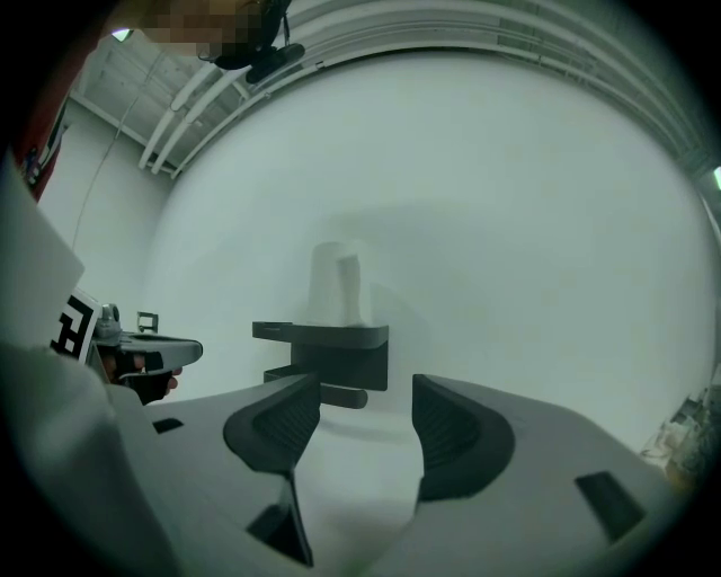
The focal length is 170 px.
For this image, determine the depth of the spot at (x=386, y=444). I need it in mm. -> 205
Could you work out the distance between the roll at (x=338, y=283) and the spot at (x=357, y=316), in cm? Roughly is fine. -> 6
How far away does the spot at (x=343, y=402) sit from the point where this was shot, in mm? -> 158
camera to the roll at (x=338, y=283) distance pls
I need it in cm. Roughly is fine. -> 27
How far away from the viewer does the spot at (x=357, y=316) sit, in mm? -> 251
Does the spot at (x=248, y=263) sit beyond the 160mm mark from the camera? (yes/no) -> yes
